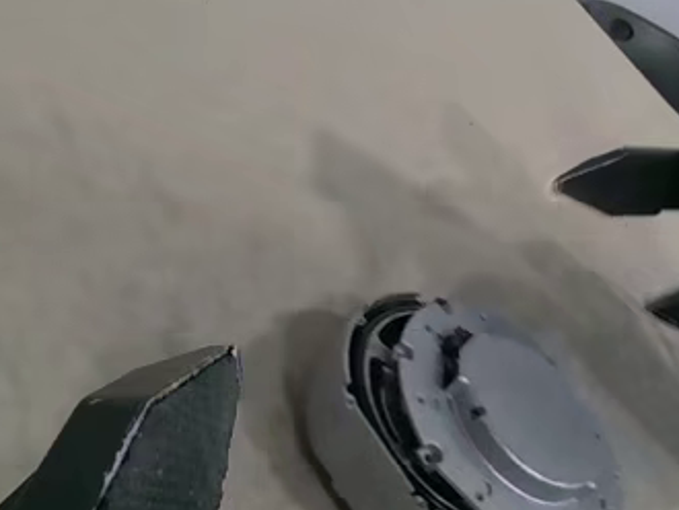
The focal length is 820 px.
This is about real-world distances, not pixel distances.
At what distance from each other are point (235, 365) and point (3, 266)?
0.470 feet

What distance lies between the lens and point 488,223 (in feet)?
1.279

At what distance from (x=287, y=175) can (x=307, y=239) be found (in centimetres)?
3.7

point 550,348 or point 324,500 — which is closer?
point 324,500

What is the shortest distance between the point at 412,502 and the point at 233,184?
0.146 metres

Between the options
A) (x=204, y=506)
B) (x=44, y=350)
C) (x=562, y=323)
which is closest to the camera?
(x=204, y=506)

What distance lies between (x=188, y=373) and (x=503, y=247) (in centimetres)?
30.7

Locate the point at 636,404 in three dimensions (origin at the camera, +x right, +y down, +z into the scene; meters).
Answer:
(0.132, 0.066, 0.342)

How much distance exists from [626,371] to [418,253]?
0.113 meters

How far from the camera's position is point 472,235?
373mm

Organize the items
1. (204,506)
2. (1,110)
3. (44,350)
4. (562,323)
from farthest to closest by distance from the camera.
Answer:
(562,323)
(1,110)
(44,350)
(204,506)

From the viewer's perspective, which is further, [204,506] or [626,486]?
[626,486]

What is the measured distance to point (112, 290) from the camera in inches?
9.42

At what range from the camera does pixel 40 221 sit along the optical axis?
0.244 metres

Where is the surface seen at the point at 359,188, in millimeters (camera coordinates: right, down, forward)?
(10, -28, 352)

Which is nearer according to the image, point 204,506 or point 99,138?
point 204,506

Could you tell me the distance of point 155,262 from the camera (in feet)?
0.840

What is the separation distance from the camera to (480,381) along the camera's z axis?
23.0cm

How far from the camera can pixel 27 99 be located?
0.280 meters

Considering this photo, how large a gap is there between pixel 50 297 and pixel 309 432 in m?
0.081

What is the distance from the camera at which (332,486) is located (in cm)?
22.6

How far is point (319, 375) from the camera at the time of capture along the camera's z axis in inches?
9.56

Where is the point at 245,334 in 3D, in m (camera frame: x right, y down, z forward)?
(-0.028, 0.025, 0.253)
